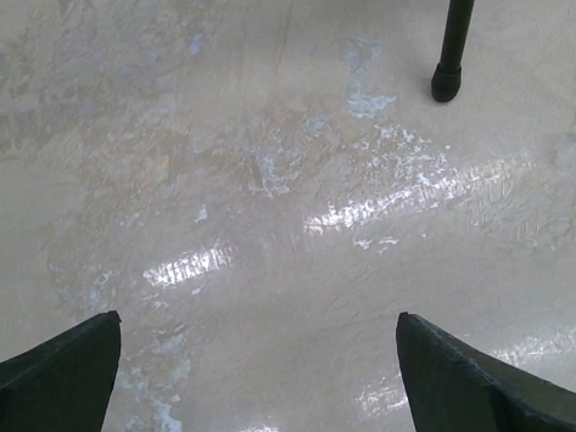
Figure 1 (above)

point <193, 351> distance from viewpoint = 30.7 cm
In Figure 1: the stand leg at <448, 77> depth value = 30.7 cm
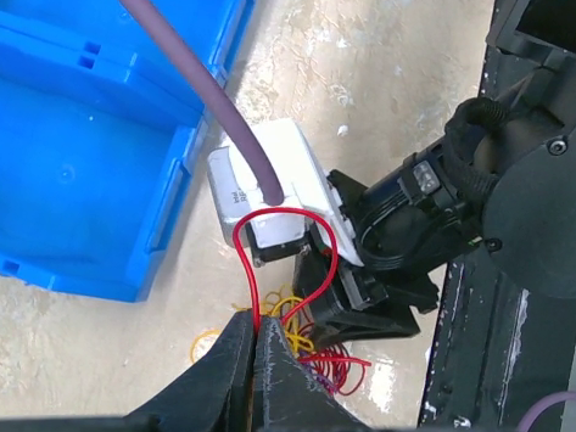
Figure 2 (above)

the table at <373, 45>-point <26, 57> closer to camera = point <26, 57>
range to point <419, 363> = 38.9 cm
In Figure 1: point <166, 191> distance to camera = 32.0 cm
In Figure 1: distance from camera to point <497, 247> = 31.6 cm
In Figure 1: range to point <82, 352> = 11.5 cm
